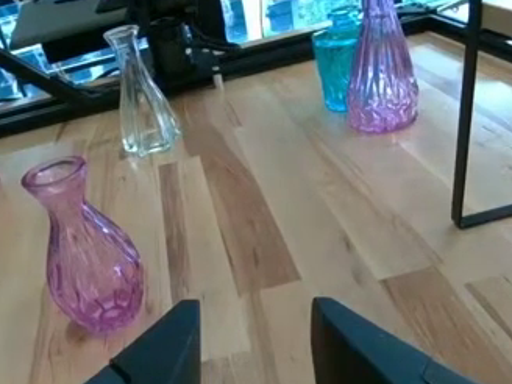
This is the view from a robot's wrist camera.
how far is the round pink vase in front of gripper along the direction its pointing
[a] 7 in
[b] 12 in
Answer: [a] 7 in
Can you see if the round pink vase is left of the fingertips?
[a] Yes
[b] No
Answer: [a] Yes
